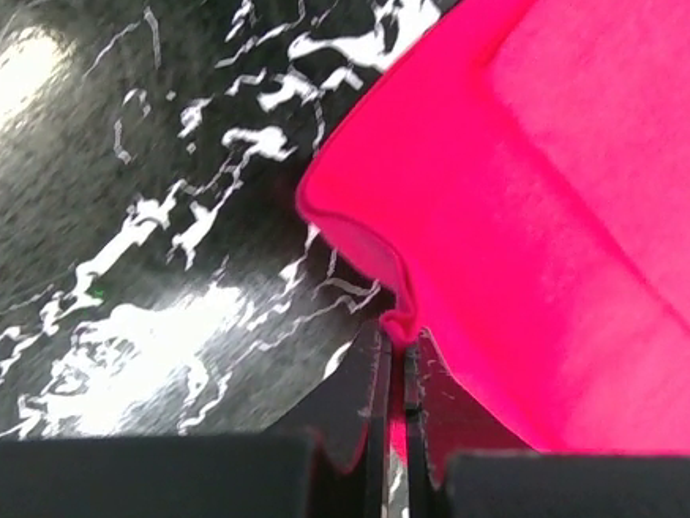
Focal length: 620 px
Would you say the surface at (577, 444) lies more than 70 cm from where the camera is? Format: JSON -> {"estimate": false}
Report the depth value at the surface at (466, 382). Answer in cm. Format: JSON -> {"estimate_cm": 10.3}
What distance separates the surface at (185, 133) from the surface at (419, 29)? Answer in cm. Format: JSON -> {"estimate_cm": 9.1}
